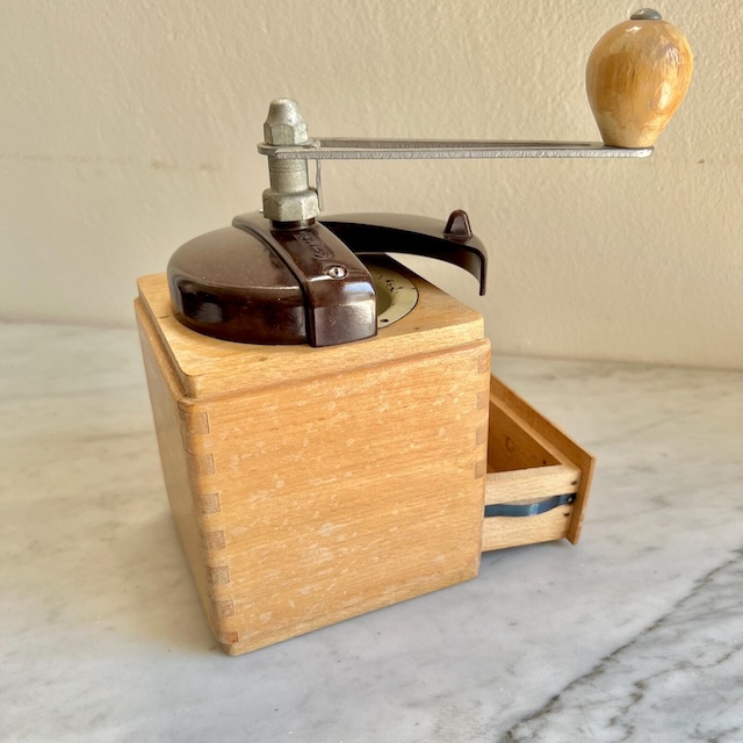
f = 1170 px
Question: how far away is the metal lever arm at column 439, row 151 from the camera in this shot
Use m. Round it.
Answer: 0.40

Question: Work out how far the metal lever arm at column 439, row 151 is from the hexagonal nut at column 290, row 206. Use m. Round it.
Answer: 0.05

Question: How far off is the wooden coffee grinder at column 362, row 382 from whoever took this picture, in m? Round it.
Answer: 0.39

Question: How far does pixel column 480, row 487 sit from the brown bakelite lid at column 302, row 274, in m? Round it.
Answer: 0.11

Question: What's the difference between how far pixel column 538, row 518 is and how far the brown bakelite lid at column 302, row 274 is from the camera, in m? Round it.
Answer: 0.07

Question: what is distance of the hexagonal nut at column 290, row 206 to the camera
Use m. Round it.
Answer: 0.41

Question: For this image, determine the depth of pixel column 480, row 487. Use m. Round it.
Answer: 0.43

